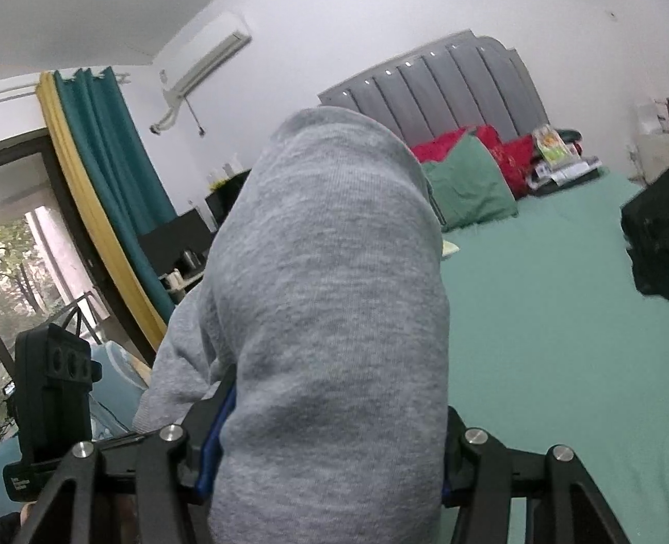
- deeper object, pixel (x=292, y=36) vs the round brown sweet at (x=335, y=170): not in this picture
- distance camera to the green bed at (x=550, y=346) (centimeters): 44.5
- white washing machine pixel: white washing machine not found
